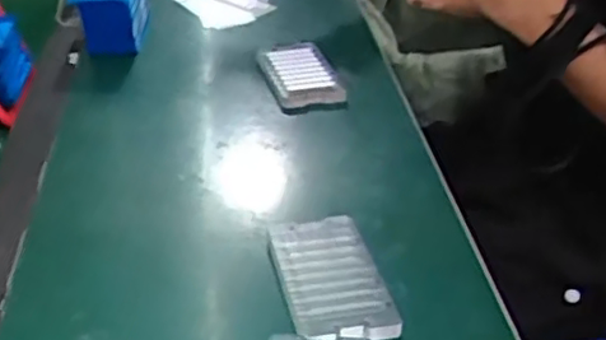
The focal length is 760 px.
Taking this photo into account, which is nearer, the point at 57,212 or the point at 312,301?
the point at 312,301

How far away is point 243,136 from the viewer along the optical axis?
28.76 inches

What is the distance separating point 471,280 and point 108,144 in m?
0.359

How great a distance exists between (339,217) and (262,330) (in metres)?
0.131

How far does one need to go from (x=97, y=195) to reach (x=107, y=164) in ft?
0.164

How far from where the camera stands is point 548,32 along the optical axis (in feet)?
2.289

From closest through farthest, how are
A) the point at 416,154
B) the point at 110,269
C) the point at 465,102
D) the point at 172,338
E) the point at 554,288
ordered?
the point at 172,338 < the point at 110,269 < the point at 416,154 < the point at 554,288 < the point at 465,102

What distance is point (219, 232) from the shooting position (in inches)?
23.72

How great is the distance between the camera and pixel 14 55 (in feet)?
2.514

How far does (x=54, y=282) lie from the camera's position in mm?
550

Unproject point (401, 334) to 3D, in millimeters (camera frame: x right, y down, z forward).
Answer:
(66, 110, 514)

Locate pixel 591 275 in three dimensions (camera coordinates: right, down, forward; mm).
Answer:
(315, 116, 854)

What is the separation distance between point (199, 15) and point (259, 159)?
1.362ft

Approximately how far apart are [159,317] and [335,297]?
12.5cm

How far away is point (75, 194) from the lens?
630 millimetres

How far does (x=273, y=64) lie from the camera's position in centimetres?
84.5

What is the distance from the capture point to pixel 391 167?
2.267 feet

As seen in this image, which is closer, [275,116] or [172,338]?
[172,338]

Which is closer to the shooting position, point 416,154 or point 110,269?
point 110,269

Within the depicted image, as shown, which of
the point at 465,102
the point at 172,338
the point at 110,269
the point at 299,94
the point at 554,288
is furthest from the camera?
the point at 465,102

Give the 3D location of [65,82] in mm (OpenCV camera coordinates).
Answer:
(-263, -97, 830)

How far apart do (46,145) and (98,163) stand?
2.55 inches

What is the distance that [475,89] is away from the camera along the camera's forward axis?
119.5cm
